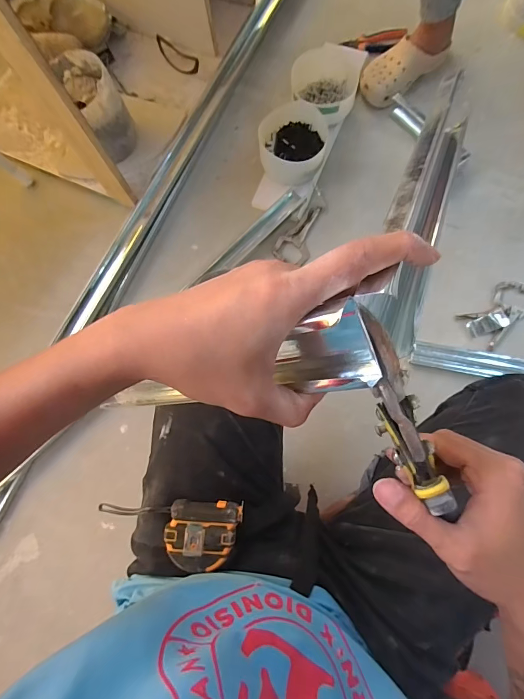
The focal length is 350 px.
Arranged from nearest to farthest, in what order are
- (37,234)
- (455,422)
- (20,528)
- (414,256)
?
1. (414,256)
2. (455,422)
3. (20,528)
4. (37,234)

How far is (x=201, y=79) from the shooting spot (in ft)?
2.893

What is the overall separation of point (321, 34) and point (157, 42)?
41.3 centimetres

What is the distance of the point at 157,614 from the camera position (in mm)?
282

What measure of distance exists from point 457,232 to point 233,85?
661 mm

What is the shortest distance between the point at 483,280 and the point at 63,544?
1024mm

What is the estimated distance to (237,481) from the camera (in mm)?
408

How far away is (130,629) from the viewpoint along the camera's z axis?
25.1 cm

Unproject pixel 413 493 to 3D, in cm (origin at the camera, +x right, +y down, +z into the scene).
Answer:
(10.1, 9.6, 23.6)

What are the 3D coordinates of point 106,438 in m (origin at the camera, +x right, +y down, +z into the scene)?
(-0.330, 0.189, 0.750)

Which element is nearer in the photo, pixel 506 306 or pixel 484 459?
pixel 484 459

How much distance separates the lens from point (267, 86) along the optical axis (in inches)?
35.38

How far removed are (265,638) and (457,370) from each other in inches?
24.15

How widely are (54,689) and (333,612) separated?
27.5 centimetres

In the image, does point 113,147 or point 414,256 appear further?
point 113,147

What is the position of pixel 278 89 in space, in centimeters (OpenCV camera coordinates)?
(4.2, -65.9, 89.8)

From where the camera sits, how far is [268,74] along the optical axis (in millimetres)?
902

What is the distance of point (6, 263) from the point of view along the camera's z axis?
2.661 ft

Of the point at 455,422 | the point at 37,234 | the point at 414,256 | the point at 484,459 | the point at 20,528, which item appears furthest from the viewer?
the point at 37,234

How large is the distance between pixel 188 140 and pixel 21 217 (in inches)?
17.41

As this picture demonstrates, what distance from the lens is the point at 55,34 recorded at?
0.818 meters

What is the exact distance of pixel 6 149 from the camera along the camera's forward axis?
882 millimetres
